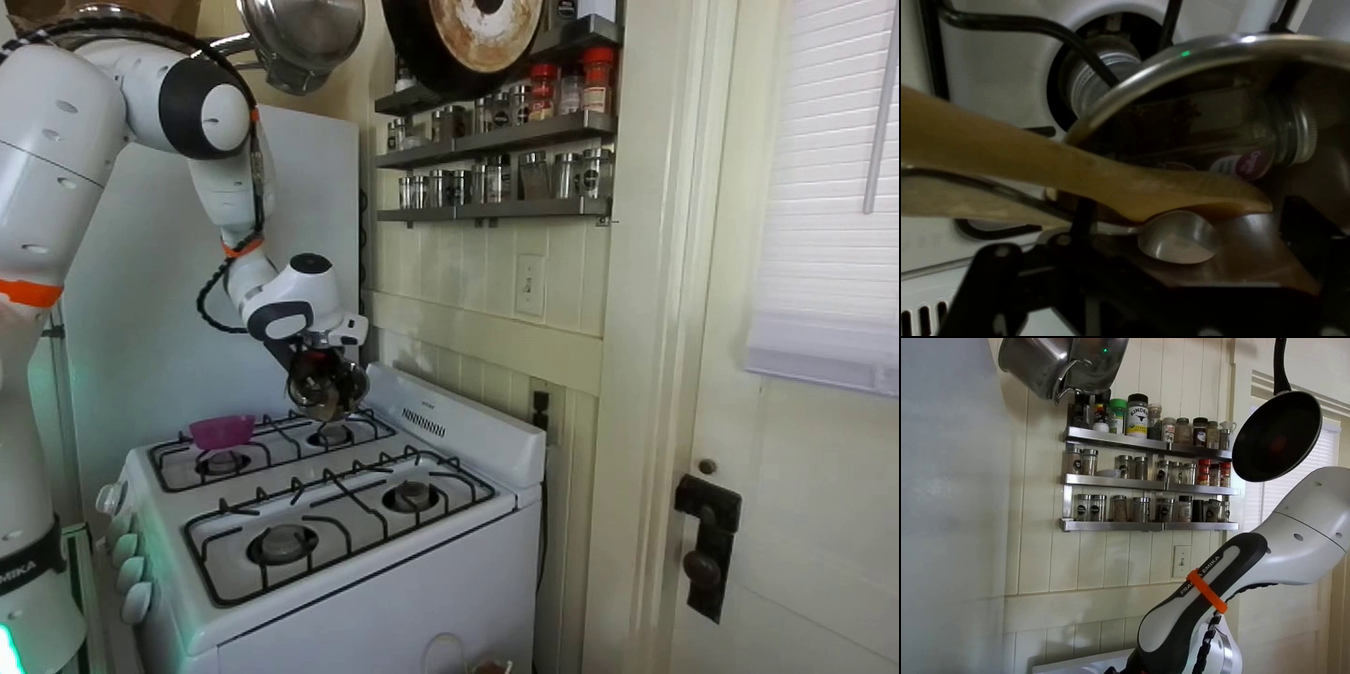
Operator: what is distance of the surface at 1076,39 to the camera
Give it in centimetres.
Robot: Approx. 16.3 cm
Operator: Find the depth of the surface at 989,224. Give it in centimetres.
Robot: Approx. 25.6 cm
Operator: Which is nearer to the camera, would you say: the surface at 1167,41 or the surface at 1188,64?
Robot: The surface at 1188,64
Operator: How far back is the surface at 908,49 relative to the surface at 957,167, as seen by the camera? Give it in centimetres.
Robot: Approx. 5.6 cm
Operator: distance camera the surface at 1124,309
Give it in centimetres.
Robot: Approx. 8.1 cm
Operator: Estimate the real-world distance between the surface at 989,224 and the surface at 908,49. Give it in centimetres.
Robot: Approx. 13.8 cm
